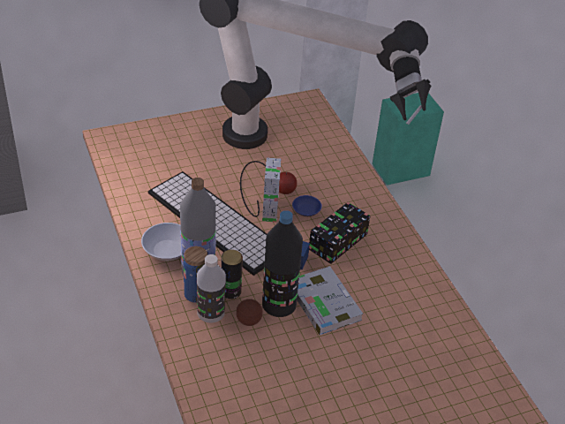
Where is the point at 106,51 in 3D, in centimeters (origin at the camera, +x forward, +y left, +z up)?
(460.7, 89.3, 81.2)

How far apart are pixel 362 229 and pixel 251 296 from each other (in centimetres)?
37.2

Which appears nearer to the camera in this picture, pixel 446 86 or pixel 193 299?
pixel 193 299

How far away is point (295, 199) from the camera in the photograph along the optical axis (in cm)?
257.8

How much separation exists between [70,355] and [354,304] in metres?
1.32

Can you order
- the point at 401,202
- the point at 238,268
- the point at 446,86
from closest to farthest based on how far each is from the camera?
the point at 238,268
the point at 401,202
the point at 446,86

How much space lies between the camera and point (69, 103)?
4.27 metres

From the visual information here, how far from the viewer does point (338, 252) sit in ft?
7.96

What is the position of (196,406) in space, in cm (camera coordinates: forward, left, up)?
(207.4, 19.6, -44.4)

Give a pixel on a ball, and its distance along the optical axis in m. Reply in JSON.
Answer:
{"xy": [249, 312], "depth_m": 2.212}

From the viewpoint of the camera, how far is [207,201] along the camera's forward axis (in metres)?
2.19

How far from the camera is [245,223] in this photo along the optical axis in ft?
8.21

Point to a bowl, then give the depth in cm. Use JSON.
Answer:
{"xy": [306, 205], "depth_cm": 258.8}

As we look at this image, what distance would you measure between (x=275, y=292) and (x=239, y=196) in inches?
18.31

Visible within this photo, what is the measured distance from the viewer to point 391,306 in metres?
2.33

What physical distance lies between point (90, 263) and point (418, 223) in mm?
1353

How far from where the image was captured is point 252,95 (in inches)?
103.82

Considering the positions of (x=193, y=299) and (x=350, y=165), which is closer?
(x=193, y=299)

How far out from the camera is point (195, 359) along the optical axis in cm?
217.3
